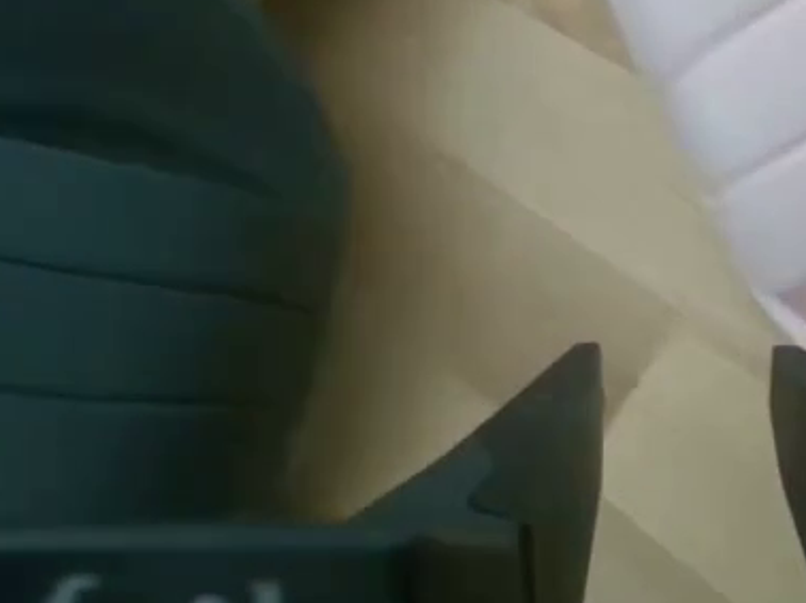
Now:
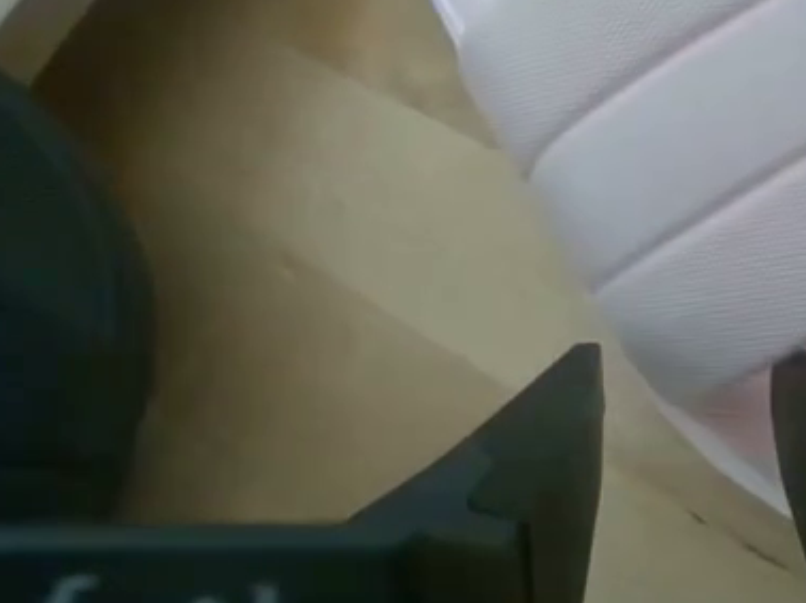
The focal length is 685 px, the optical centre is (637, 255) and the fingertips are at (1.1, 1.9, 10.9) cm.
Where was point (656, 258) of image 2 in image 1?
[771, 169]
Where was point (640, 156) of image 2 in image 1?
[757, 79]
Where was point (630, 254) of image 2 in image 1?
[748, 164]
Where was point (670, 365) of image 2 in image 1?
[771, 260]
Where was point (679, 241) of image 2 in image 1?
[784, 153]
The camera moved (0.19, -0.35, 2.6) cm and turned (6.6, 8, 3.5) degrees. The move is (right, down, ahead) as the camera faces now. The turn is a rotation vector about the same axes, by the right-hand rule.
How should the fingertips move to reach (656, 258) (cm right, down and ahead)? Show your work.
Match in image 1: (771, 169)
Lens distortion: small, but the point shifts too little to triangulate reliably
Estimated depth ≈ 10.2 cm
Right of the camera = (x - centre x) × depth / focal length = (656 - 637) × 10.2 / 685 = 0.3 cm
Down from the camera = (y - centre y) × depth / focal length = (258 - 255) × 10.2 / 685 = 0.0 cm
From the fingertips = (right, down, depth) - fingertips = (0.3, 0.0, 10.2) - (1.1, 1.9, 10.9) = (-0.8, -1.9, -0.7) cm
Would the fingertips close on that exact spot? no
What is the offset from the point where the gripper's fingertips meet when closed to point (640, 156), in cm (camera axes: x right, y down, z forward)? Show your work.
Match in image 1: (757, 79)
Lens distortion: small
Corrected for the turn = (757, 79) rotated by (-6.6, -8, -3.5) degrees = (650, 159)
Parallax in x = 650 - 640 = 10 px
Pixels from centre = 650 - 637 = 13 px
Depth = (focal length × move right - pixels from centre × move ahead) / parallax = (685 × 0.19 - 13 × 2.6) / 10 = (130.15 - 33.8) / 10 = 96.35 / 10 = 9.6 cm
Right of the camera = (x - centre x) × depth / focal length = (640 - 637) × 9.6 / 685 = 0.0 cm
Down from the camera = (y - centre y) × depth / focal length = (156 - 255) × 9.6 / 685 = -1.4 cm
From the fingertips = (right, down, depth) - fingertips = (0.0, -1.4, 9.6) - (1.1, 1.9, 10.9) = (-1.1, -3.3, -1.3) cm
Would the fingertips close on that exact spot? no
